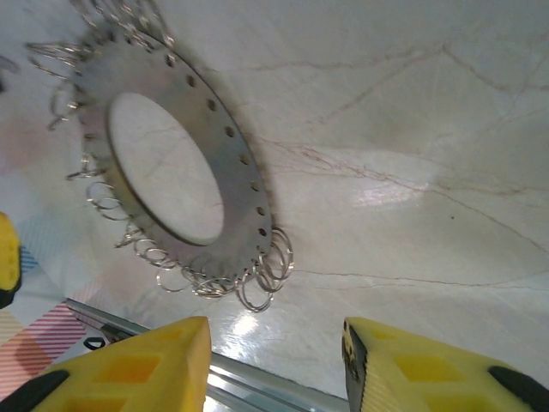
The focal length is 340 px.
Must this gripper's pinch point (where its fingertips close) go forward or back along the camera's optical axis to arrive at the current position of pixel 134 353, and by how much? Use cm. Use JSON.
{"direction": "back", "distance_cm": 2.2}

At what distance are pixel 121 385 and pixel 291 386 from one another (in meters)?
0.194

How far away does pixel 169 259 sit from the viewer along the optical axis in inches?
8.98

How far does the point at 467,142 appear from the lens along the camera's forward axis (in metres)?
0.082

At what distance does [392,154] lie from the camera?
0.314 feet

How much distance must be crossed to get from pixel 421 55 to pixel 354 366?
0.075m

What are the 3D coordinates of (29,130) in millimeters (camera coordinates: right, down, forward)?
(-190, -60, 263)

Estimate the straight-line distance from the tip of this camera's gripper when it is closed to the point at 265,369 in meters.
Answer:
0.164

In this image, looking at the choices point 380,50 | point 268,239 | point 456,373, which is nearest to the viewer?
point 456,373

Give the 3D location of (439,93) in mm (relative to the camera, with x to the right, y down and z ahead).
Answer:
(41, -27, 80)

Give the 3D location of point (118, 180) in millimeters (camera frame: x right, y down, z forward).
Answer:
(-94, -16, 208)

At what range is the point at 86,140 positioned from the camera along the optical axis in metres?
0.210

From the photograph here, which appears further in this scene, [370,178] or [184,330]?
[370,178]

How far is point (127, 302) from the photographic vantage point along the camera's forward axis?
366 mm

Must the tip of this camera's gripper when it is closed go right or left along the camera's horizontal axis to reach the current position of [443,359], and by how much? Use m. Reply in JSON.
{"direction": "right", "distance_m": 0.034}

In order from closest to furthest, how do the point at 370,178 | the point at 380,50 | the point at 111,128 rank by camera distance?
the point at 380,50, the point at 370,178, the point at 111,128

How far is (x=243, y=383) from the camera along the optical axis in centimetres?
28.1

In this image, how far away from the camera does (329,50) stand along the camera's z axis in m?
0.090

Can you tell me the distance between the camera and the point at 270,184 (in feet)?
0.433

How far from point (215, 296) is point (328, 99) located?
0.489 feet

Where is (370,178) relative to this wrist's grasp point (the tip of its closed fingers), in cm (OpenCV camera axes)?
(2.9, -4.4, 1.1)

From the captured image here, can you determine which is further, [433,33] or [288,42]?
[288,42]

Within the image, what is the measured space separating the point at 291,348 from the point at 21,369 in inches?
26.40

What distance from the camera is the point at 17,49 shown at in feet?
0.657

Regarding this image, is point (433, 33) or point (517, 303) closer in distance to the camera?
point (433, 33)

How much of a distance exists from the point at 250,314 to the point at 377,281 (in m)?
0.100
